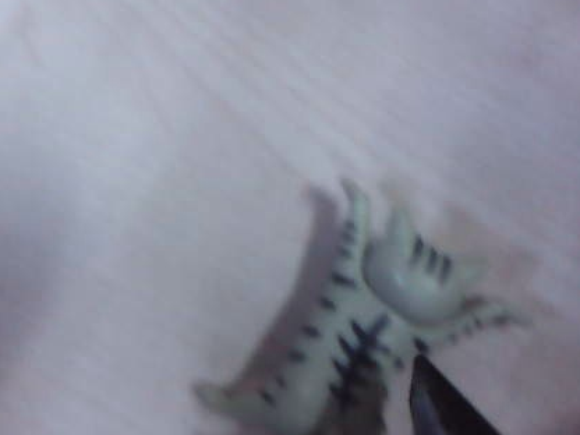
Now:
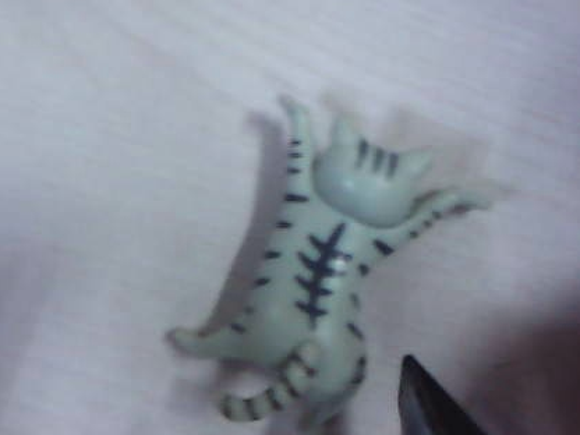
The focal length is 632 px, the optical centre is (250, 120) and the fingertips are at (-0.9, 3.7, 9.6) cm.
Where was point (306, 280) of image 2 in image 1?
[341, 365]
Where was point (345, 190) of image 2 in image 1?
[393, 284]
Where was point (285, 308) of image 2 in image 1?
[317, 389]
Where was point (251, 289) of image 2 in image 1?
[285, 360]
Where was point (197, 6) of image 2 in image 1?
[275, 75]
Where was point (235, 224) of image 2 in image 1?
[277, 290]
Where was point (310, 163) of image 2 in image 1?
[362, 249]
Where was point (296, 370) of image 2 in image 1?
out of view
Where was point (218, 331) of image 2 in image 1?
[246, 395]
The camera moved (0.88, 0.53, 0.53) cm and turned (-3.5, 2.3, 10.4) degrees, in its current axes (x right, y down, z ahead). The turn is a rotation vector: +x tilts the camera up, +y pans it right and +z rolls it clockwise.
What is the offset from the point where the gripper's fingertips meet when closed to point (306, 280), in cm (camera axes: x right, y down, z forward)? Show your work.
Same point in image 1: (341, 365)
Lens distortion: small
Corrected for the turn = (341, 365) rotated by (3.5, -2.3, -10.4) degrees = (352, 303)
Shift in x = 352 − 306 = 46 px
Pixels from centre = 352 − 250 = 102 px
Depth = (focal length × move right − pixels from centre × move ahead) / shift = (632 × 0.88 − 102 × 0.53) / 46 = (556.16 − 54.06) / 46 = 502.1 / 46 = 10.9 cm
Right of the camera = (x − centre x) × depth / focal length = (306 − 250) × 10.9 / 632 = 1.0 cm
Down from the camera = (y − centre y) × depth / focal length = (280 − 120) × 10.9 / 632 = 2.8 cm
Offset = (right, down, depth) − fingertips = (1.0, 2.8, 10.9) − (-0.9, 3.7, 9.6) = (1.9, -0.9, 1.3) cm
Between the fingers? no
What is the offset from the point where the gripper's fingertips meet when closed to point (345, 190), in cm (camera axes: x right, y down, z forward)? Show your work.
Same point in image 1: (393, 284)
Lens distortion: small
Corrected for the turn = (393, 284) rotated by (3.5, -2.3, -10.4) degrees = (388, 217)
Shift in x = 388 − 345 = 43 px
Pixels from centre = 388 − 250 = 138 px
Depth = (focal length × move right − pixels from centre × move ahead) / shift = (632 × 0.88 − 138 × 0.53) / 43 = (556.16 − 73.14) / 43 = 483.02 / 43 = 11.2 cm
Right of the camera = (x − centre x) × depth / focal length = (345 − 250) × 11.2 / 632 = 1.7 cm
Down from the camera = (y − centre y) × depth / focal length = (190 − 120) × 11.2 / 632 = 1.2 cm
Offset = (right, down, depth) − fingertips = (1.7, 1.2, 11.2) − (-0.9, 3.7, 9.6) = (2.6, -2.5, 1.6) cm
Between the fingers? no
